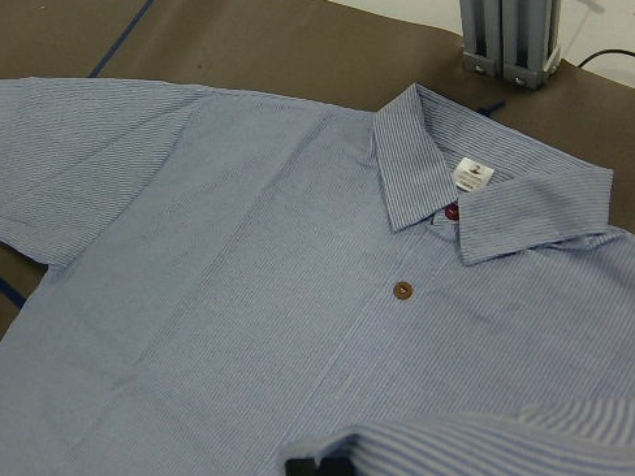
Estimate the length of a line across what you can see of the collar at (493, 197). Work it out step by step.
Physical span ~ 16.6 cm
Endpoints: (373, 144), (581, 236)
Span in pixels = sqrt((581 - 373)**2 + (236 - 144)**2) = 227 px
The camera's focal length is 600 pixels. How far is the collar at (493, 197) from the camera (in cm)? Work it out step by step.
Depth = focal length * physical span / span in pixels = 600 * 16.6 / 227 = 43.9 cm
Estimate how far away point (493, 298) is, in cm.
41.5
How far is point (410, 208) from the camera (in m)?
0.464
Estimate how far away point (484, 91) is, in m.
0.492
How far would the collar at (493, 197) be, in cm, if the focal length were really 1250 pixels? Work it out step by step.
Depth = focal length * physical span / span in pixels = 1250 * 16.6 / 227 = 91.4 cm
